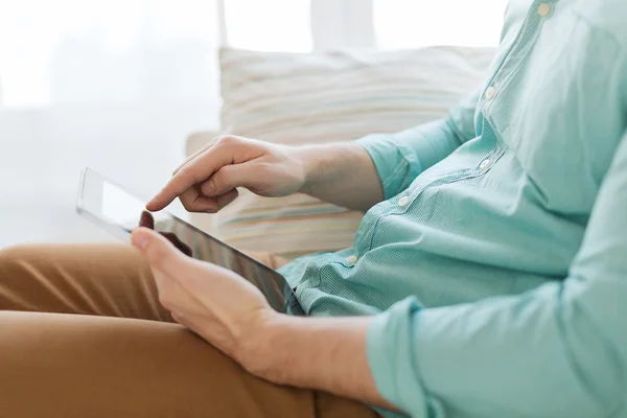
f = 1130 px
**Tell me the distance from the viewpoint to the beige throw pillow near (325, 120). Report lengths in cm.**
139.9

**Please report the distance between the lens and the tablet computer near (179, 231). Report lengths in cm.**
103.4

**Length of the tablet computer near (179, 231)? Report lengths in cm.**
23.4

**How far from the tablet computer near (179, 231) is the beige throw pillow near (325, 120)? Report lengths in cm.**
41.1

